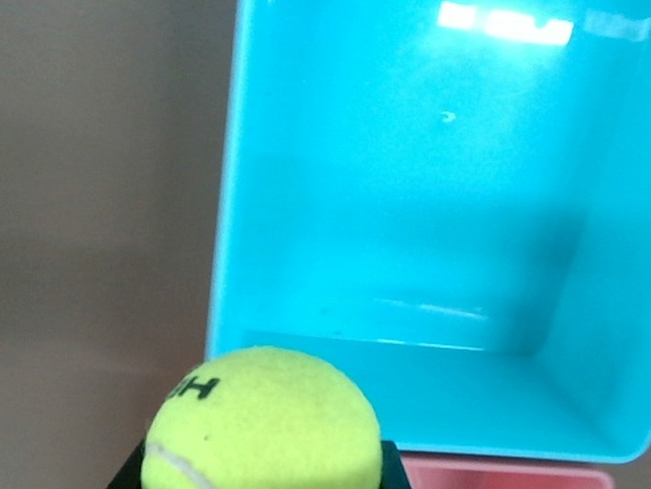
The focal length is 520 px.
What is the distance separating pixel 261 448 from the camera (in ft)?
0.374

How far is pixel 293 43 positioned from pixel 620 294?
9.61 inches

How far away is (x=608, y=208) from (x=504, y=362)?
0.121 m

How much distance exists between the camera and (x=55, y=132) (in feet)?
0.946

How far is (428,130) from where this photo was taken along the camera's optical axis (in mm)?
320

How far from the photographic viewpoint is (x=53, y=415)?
343 millimetres

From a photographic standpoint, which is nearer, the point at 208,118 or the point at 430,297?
the point at 208,118

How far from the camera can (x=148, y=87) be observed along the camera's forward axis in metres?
0.288

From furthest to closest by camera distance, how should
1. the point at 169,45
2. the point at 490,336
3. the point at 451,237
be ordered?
the point at 490,336 → the point at 451,237 → the point at 169,45

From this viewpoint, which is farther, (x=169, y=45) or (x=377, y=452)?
(x=169, y=45)

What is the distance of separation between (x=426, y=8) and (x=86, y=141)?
20.5cm

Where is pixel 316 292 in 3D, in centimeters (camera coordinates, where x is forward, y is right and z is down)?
(34.4, -0.7, 3.2)

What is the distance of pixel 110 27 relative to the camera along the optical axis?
27.6 centimetres

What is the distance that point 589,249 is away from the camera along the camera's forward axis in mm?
348

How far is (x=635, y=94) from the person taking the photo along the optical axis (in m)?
0.327

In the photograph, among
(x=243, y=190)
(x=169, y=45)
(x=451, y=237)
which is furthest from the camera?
(x=451, y=237)

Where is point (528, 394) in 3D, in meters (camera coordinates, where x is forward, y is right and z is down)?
(0.329, 0.129, 0.095)

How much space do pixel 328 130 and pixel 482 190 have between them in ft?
0.349

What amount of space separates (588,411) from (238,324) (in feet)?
0.747

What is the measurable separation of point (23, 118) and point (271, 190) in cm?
14.3

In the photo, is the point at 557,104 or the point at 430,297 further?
the point at 430,297

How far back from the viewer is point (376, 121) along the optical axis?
1.030 ft

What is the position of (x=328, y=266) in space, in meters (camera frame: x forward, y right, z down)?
(0.339, 0.001, 0.015)
